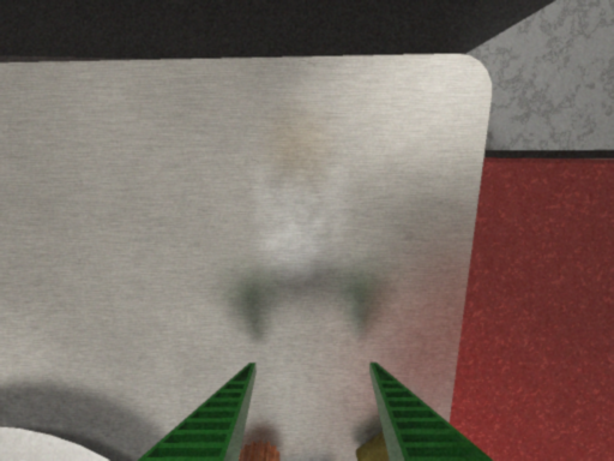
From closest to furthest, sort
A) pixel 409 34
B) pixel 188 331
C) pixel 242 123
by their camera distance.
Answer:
pixel 242 123 < pixel 188 331 < pixel 409 34

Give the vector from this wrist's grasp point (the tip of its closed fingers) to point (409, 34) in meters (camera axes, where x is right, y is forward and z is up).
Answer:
(0.239, 0.534, 0.536)

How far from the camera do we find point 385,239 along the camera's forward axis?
153 millimetres

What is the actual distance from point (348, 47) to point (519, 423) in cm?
85.6

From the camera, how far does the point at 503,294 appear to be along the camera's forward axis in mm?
163

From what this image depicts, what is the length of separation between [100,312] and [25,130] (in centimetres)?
9.6

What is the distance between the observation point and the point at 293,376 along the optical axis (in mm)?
174

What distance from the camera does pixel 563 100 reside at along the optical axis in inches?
37.85

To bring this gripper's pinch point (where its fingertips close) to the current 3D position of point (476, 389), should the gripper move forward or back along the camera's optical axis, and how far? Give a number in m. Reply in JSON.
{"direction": "forward", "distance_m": 0.023}

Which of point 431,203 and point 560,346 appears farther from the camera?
point 560,346

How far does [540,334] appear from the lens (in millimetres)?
170

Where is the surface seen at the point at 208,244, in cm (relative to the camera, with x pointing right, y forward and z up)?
(-5.1, 15.2, -0.7)

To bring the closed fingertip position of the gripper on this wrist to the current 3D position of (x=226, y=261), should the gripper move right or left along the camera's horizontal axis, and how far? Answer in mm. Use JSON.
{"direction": "left", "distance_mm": 46}

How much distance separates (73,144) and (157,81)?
5.1 cm

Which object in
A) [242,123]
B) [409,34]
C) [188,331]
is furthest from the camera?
[409,34]

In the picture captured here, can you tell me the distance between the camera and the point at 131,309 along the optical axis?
161mm

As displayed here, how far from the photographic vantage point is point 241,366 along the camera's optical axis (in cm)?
17.2

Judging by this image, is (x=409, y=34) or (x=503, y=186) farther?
(x=409, y=34)

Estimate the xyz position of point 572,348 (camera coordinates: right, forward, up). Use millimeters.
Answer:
(157, 173, -70)

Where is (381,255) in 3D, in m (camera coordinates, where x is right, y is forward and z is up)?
(0.040, 0.155, -0.013)

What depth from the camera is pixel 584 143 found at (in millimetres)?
999

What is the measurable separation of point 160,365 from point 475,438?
0.204 meters

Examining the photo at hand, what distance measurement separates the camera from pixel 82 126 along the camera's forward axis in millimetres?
136

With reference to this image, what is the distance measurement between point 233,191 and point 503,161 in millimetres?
134

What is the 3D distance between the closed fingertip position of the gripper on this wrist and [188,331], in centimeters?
7.2

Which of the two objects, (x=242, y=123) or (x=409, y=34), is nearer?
(x=242, y=123)

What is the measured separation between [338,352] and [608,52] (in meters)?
1.360
